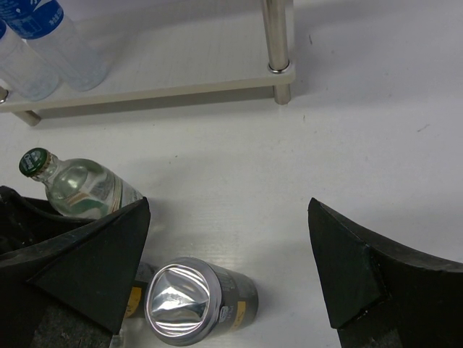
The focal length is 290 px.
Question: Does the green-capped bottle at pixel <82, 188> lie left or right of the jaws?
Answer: left

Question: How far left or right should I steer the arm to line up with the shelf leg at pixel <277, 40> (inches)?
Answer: 1.9 in to the right

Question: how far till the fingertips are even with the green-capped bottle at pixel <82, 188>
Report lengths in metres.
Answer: 0.081 m

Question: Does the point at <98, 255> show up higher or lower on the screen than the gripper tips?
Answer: lower

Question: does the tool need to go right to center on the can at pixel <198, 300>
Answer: no

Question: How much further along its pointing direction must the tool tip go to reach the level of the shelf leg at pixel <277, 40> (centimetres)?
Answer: 24.5 cm

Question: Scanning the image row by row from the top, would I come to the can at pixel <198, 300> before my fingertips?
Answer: no

